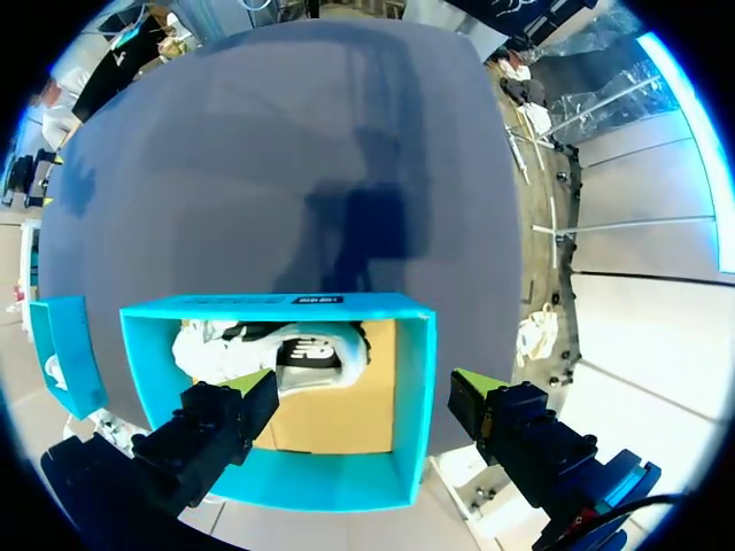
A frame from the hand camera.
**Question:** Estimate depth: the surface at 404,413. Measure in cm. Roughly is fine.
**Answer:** 30cm.

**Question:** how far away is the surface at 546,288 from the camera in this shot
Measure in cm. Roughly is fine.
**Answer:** 123cm.

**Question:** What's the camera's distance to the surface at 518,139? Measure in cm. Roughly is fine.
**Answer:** 116cm.

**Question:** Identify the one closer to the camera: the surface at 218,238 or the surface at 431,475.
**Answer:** The surface at 218,238.

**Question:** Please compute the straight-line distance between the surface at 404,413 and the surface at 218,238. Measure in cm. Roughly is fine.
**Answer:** 38cm.

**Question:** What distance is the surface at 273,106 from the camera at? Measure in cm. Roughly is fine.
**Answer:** 32cm.

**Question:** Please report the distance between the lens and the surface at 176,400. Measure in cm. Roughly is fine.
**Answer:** 27cm.

